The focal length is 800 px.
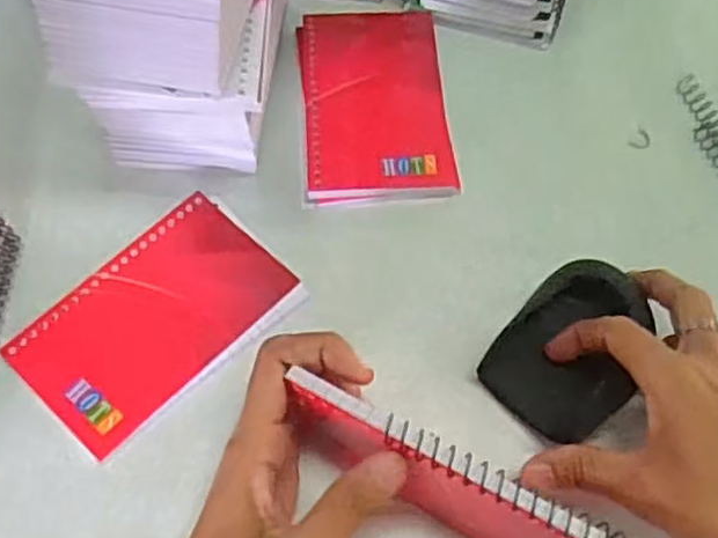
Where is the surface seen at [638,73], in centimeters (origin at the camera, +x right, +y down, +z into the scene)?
(16.8, -11.7, 48.2)

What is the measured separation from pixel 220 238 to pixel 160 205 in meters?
0.04

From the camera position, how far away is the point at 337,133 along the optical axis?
17.76 inches

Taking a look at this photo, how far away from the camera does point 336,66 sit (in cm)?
47.1

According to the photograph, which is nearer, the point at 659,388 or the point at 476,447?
the point at 659,388

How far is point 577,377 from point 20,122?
1.092 ft

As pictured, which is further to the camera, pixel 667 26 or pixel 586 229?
pixel 667 26

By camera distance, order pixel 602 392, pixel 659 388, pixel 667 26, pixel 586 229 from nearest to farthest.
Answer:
pixel 659 388
pixel 602 392
pixel 586 229
pixel 667 26

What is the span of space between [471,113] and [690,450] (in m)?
0.23

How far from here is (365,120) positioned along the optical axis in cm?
45.6

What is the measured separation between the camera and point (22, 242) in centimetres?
42.3

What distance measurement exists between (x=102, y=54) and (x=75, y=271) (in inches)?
4.74

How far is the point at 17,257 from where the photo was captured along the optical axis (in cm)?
41.9

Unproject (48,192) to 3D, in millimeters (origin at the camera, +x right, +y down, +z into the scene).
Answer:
(-170, -42, 438)

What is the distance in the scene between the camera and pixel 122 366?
1.283ft

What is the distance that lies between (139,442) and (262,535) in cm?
10.3

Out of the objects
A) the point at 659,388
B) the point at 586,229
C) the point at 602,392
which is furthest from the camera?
the point at 586,229

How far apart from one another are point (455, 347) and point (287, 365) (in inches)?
4.65

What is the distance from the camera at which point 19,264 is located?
0.42 metres

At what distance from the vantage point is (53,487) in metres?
0.36

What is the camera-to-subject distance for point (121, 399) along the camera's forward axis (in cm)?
38.3

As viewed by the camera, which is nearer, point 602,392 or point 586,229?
point 602,392

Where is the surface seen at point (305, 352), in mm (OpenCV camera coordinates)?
(-21, 33, 317)
